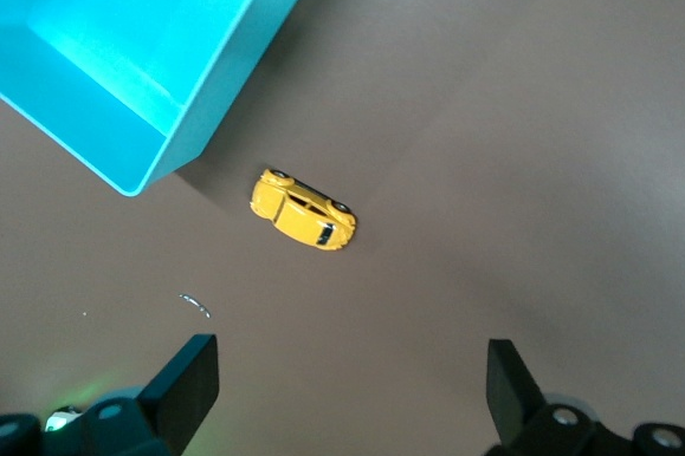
To place the turquoise bin at pixel (143, 11) at the horizontal centre of the image, should we move it left or right?
Options: left | right
right

I'm trying to figure out the layout here. Is the turquoise bin at pixel (143, 11) on the left or the right of the yellow beetle car in the photo?
Options: left | right
left

Taking the yellow beetle car as the starting point, is the turquoise bin at pixel (143, 11) up or down in the frame?
Options: down | up
up

Quick check: if the gripper pushes 20 inches straight ahead, do the fingertips go beyond the yellow beetle car?
Options: No | Yes
Yes

